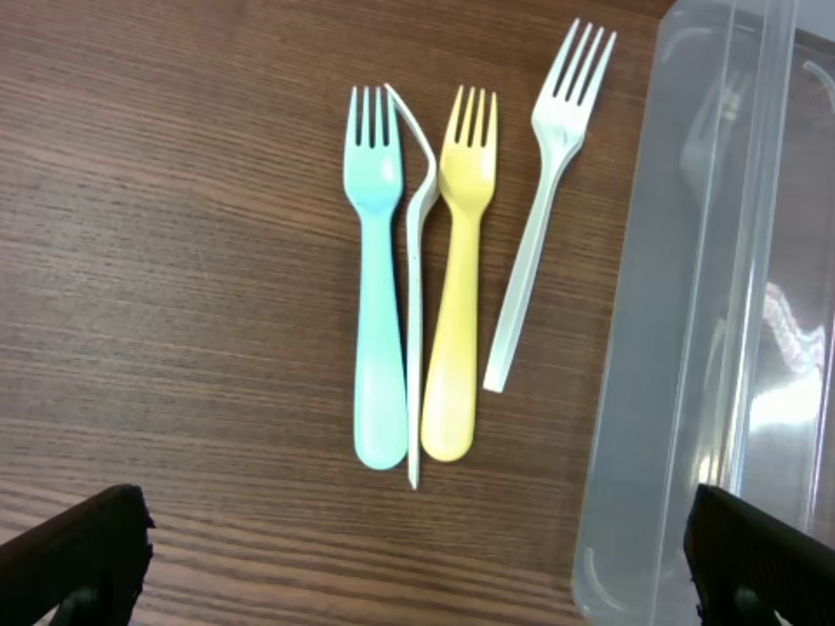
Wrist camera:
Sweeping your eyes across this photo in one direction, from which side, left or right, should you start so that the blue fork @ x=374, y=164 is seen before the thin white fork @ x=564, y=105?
Left
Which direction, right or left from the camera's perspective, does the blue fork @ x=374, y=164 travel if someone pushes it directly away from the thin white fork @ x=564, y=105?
Left
